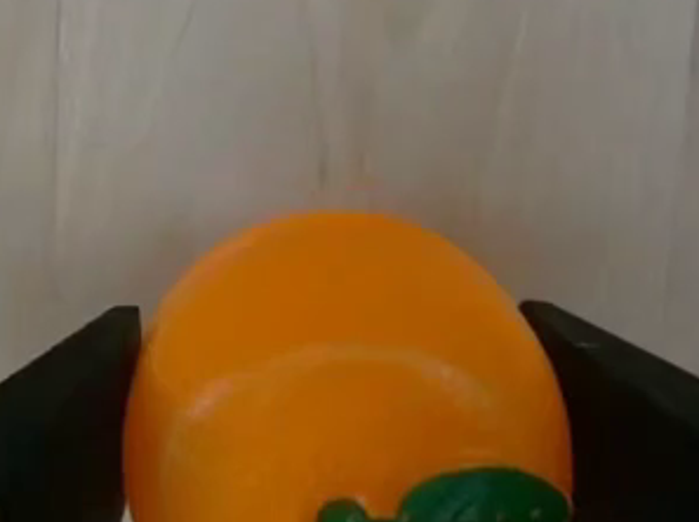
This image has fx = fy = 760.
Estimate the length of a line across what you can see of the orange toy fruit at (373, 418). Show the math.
Actual size: about 4.5 cm
Edge pixels: (128, 418), (566, 418)
Apparent size = 566 - 128 = 438 px
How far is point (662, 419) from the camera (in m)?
0.069
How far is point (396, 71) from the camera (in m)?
0.109
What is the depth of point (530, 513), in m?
0.068
